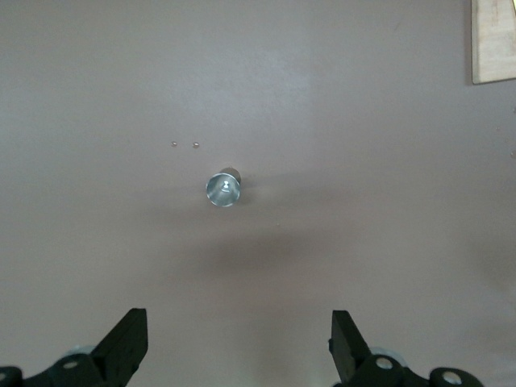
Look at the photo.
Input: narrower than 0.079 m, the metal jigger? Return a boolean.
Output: True
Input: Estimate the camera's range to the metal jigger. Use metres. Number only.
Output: 0.442
